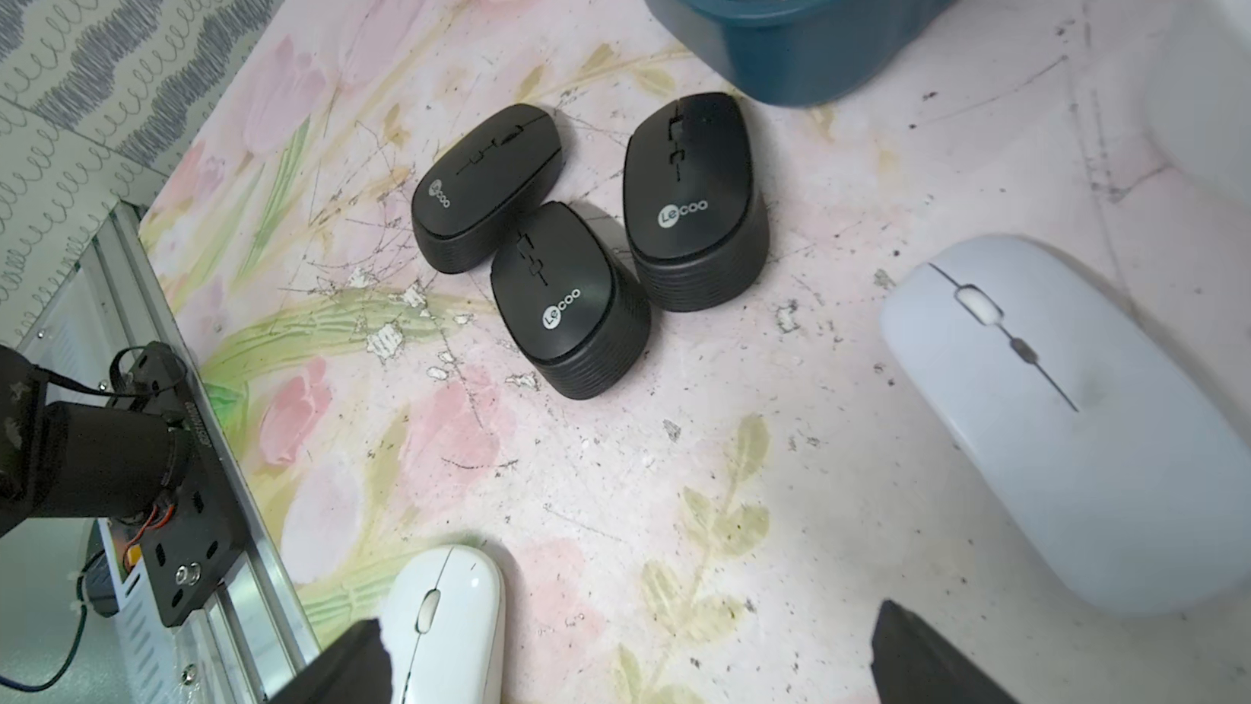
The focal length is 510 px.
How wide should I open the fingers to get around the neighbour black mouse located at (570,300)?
0.054 meters
